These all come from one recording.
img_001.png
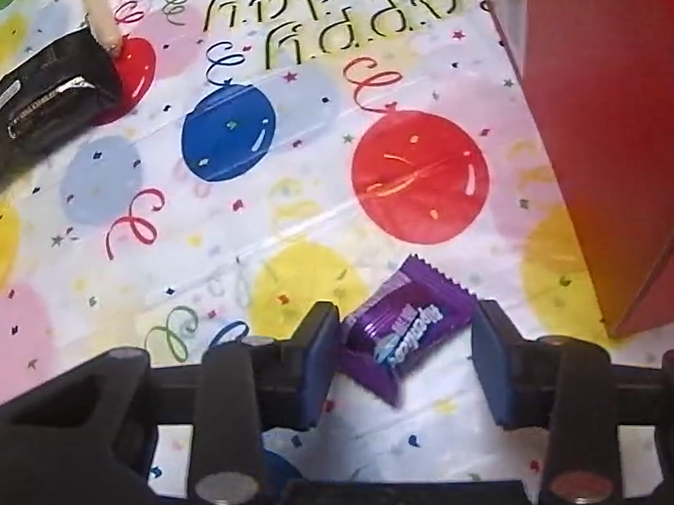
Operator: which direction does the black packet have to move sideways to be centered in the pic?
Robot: right
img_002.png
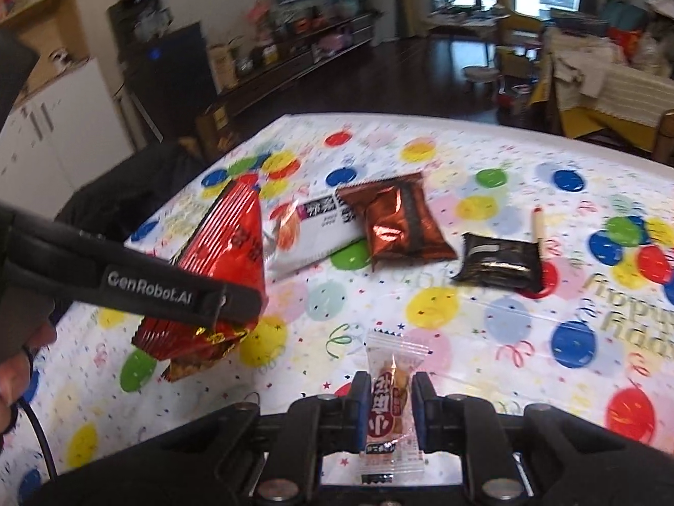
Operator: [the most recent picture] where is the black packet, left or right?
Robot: right
